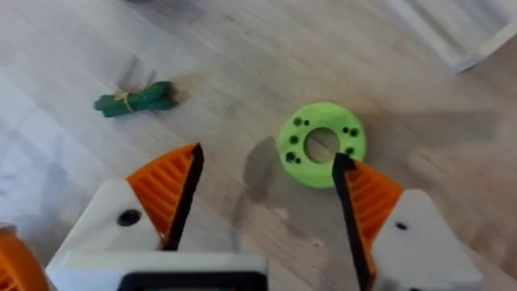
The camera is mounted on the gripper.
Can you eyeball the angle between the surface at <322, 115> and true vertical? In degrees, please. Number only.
89

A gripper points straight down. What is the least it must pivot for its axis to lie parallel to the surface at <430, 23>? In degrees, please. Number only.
66

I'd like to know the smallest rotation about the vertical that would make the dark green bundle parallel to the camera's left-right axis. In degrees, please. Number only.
10

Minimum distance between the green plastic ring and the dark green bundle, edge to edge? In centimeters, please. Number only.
13.2

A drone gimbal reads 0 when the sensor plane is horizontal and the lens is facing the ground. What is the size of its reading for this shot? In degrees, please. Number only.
14

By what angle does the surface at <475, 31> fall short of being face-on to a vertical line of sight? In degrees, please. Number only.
67

